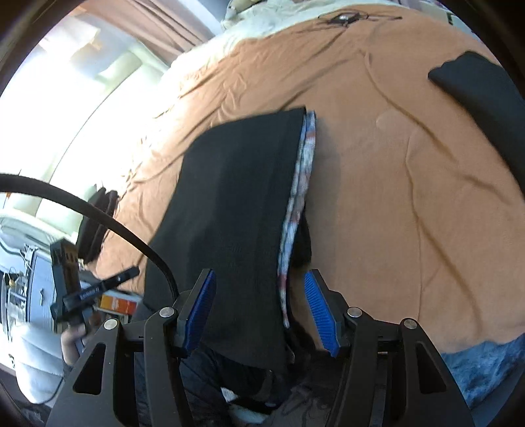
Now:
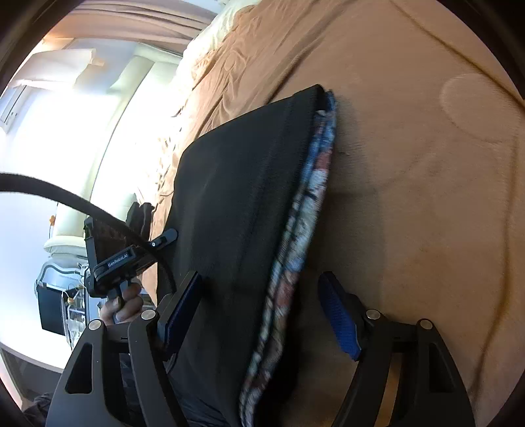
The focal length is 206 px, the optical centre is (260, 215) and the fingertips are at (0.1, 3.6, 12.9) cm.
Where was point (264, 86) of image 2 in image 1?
[270, 105]
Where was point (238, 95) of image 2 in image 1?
[240, 107]
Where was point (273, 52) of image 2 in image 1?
[277, 84]
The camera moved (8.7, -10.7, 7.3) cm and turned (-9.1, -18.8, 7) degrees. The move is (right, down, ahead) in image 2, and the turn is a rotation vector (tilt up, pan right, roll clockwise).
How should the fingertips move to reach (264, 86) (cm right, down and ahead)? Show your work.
In image 1: (270, 105)
Lens distortion: large, but it has little effect on this depth
Without the rotation = (270, 105) rotated by (9.1, 18.8, -7) degrees = (328, 44)
Parallax in x = 328 − 264 = 64 px
Pixels from centre = 328 − 260 = 68 px
Depth = (focal length × move right − pixels from centre × move ahead) / parallax = (206 × 8.7 − 68 × 7.3) / 64 = (1792.2 − 496.4) / 64 = 1295.8 / 64 = 20.2 cm
Right of the camera ≈ 0.5 cm
Down from the camera ≈ -14.8 cm
Offset = (right, down, depth) − fingertips = (0.5, -14.8, 20.2) − (0.1, 3.6, 12.9) = (0.4, -18.4, 7.3) cm
Would the fingertips close on that exact spot? no
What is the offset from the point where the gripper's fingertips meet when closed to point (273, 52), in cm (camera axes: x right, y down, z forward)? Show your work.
In image 1: (277, 84)
Lens distortion: large, but it has little effect on this depth
Without the rotation = (277, 84) rotated by (9.1, 18.8, -7) degrees = (334, 13)
Parallax in x = 334 − 273 = 61 px
Pixels from centre = 334 − 260 = 74 px
Depth = (focal length × move right − pixels from centre × move ahead) / parallax = (206 × 8.7 − 74 × 7.3) / 61 = (1792.2 − 540.2) / 61 = 1252 / 61 = 20.5 cm
Right of the camera ≈ 1.7 cm
Down from the camera ≈ -21.4 cm
Offset = (right, down, depth) − fingertips = (1.7, -21.4, 20.5) − (0.1, 3.6, 12.9) = (1.6, -25.0, 7.6) cm
Would the fingertips close on that exact spot? no
